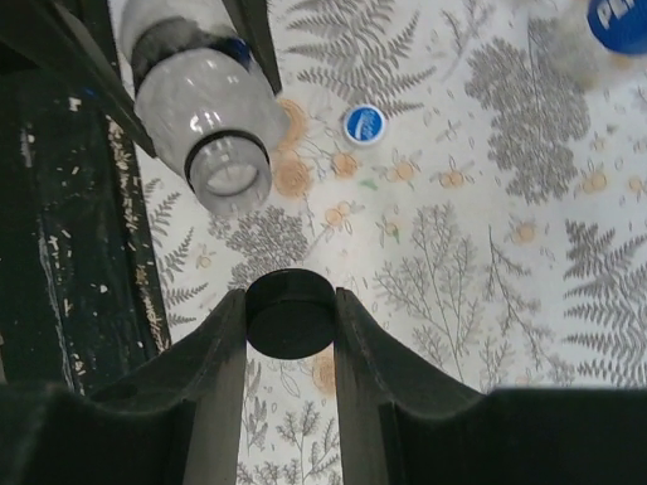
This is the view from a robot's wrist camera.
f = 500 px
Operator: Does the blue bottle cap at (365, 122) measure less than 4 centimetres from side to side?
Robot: Yes.
